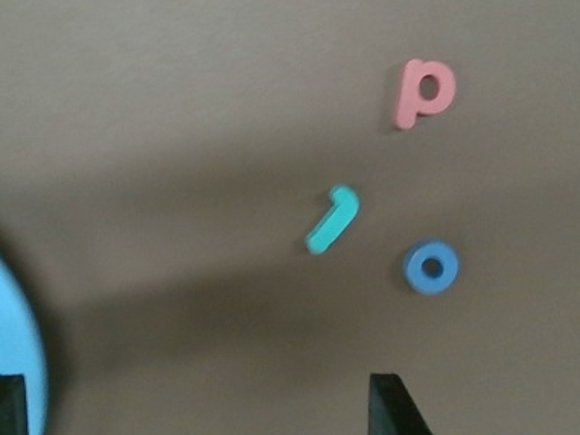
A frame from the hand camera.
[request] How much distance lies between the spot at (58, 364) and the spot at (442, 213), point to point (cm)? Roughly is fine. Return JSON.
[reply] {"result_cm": 20}
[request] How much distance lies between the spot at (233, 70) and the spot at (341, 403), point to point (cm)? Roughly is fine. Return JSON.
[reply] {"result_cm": 17}
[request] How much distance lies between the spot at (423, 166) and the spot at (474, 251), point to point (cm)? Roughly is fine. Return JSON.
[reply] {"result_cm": 5}
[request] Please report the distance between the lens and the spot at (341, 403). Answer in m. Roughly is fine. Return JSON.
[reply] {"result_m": 0.31}
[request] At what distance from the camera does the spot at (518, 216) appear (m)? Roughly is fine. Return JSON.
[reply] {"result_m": 0.30}
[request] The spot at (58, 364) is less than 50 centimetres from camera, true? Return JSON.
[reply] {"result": true}
